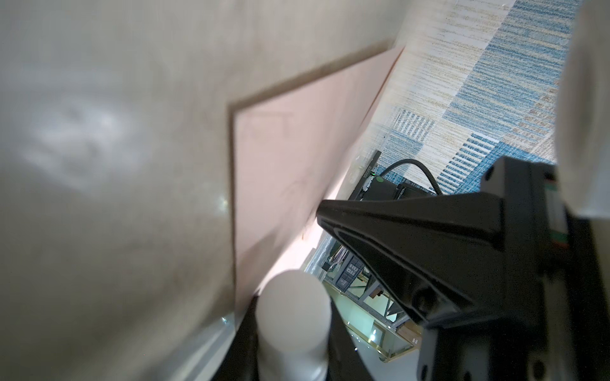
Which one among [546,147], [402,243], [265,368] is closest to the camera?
[265,368]

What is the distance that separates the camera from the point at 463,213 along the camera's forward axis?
9.3 cm

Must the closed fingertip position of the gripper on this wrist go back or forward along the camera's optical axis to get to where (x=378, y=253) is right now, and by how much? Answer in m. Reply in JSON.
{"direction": "forward", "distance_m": 0.036}

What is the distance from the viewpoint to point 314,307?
2.72 inches

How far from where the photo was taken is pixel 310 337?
65mm

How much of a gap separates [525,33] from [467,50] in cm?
9.2

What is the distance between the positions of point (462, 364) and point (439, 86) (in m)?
0.65

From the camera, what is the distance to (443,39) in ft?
1.69

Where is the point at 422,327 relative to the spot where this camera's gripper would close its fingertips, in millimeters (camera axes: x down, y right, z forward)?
(20, 70, 19)

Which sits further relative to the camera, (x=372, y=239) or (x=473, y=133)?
(x=473, y=133)

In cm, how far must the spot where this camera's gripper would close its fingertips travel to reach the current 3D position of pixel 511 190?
11.0

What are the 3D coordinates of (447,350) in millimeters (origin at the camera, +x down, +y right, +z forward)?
(72, 72, 99)

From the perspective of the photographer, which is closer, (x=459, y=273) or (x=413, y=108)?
(x=459, y=273)

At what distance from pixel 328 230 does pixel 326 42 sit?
11.3 centimetres

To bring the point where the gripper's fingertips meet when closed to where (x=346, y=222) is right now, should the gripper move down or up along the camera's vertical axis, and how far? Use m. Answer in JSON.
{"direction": "up", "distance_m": 0.032}

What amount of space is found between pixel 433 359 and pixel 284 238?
3.42 inches

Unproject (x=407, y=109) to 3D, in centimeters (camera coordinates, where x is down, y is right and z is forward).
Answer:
(-20.7, 33.8, 62.9)

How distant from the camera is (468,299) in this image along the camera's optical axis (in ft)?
0.26

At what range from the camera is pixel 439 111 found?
0.59 metres

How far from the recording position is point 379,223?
0.342 feet

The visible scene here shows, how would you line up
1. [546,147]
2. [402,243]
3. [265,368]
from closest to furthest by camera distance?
[265,368] → [402,243] → [546,147]

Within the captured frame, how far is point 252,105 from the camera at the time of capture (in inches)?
1.47

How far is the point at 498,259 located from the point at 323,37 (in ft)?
0.32

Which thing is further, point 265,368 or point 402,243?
point 402,243

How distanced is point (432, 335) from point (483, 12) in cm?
64.4

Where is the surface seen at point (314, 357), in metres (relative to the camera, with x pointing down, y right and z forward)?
(0.050, 0.007, 0.066)

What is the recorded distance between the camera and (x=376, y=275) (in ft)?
0.43
